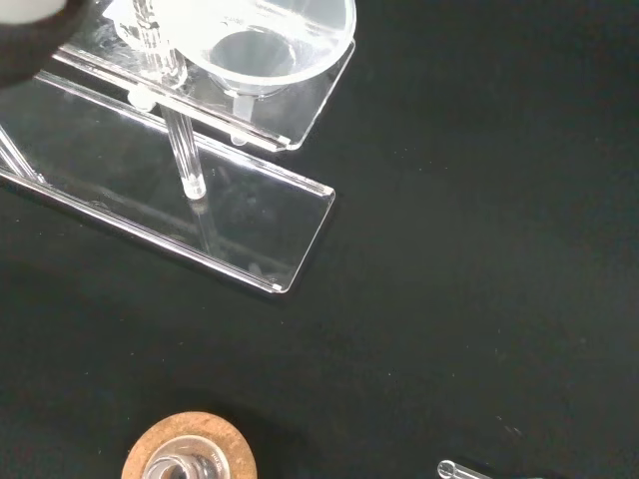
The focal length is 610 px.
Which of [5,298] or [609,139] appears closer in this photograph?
[5,298]

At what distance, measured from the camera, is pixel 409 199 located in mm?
484

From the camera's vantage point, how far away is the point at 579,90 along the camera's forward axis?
0.541 metres

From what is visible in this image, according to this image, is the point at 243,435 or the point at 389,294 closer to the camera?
the point at 243,435

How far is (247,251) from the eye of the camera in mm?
454

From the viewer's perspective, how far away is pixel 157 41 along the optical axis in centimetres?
30.7

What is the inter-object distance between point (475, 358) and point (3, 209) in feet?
1.192

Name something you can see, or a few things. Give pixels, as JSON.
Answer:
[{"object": "clear plastic funnel", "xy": [265, 45]}, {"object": "transparent stand", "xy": [235, 215]}, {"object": "cork ring", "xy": [189, 459]}]

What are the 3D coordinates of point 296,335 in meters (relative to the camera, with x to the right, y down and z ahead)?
(-0.019, 0.067, 0.430)

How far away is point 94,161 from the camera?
481 millimetres

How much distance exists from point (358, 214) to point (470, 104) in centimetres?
14.9

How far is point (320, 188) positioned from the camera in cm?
48.1

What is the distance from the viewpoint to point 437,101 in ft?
1.732

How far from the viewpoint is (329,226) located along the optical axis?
0.469 m

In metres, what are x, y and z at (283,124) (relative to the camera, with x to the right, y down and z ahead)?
(-0.019, -0.056, 0.293)

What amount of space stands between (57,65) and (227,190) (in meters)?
0.190

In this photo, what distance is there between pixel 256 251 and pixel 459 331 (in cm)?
15.9

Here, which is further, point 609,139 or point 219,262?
point 609,139
